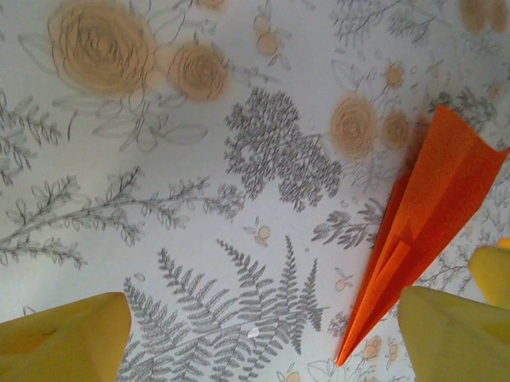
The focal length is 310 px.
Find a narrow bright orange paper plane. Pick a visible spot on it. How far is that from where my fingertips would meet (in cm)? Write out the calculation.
Where the fingertips would meet: pixel (263, 304), depth: about 9.4 cm
Narrow bright orange paper plane: pixel (434, 199), depth: about 23.3 cm
Ahead = object depth - fingertip depth = 23.3 - 9.4 = 13.9 cm
Right of the fingertips: about 13.2 cm
Down from the fingertips: about -2.8 cm
Straight-line distance = sqrt(ahead^2 + right^2 + down^2) = sqrt(13.9^2 + 13.2^2 + (-2.8)^2) = 19.4 cm
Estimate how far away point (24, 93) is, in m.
0.117
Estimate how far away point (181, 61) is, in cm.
14.4
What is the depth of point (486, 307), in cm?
7.5
